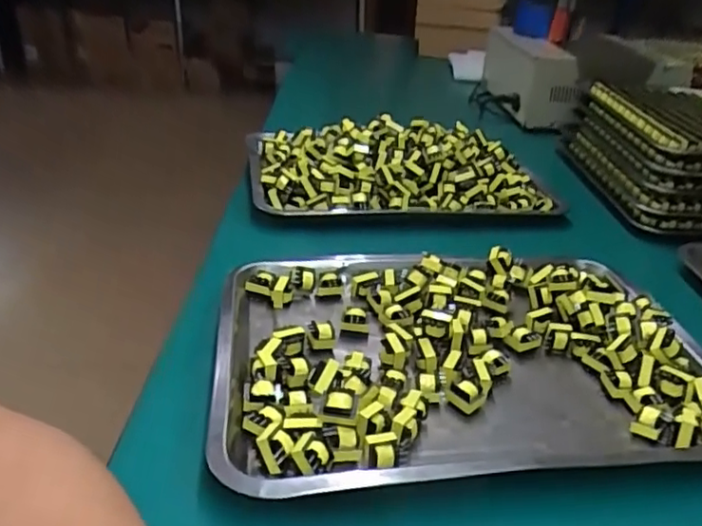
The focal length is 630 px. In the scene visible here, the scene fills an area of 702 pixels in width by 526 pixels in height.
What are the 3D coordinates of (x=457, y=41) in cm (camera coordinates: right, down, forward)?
(28.6, -59.6, 167.8)

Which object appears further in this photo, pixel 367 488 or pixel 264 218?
pixel 264 218

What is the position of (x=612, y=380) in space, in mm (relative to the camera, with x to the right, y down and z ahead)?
(203, 91, 473)

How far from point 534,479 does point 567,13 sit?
1.118 m

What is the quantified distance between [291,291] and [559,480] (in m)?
0.281

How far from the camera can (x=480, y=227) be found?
2.426ft

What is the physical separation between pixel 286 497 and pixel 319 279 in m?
0.250

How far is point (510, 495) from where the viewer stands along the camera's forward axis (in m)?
0.366

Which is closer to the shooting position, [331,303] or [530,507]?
[530,507]

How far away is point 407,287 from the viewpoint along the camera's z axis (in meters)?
0.564

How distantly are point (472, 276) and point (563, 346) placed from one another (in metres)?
0.113

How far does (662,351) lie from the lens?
1.546 ft

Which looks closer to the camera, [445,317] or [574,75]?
[445,317]

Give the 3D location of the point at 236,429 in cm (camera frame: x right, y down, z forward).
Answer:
(-7.5, 10.9, 41.8)

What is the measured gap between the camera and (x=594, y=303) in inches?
20.64

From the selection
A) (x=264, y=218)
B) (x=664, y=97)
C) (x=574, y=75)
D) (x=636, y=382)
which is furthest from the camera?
(x=574, y=75)

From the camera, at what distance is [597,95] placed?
94.9cm

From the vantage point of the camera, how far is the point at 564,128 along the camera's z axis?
1067 mm

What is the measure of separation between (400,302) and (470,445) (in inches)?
6.44

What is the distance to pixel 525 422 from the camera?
0.443 meters

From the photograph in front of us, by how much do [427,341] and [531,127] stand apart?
828 mm

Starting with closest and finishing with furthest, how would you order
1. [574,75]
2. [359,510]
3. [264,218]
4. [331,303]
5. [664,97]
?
[359,510] < [331,303] < [264,218] < [664,97] < [574,75]

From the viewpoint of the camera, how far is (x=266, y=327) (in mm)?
540
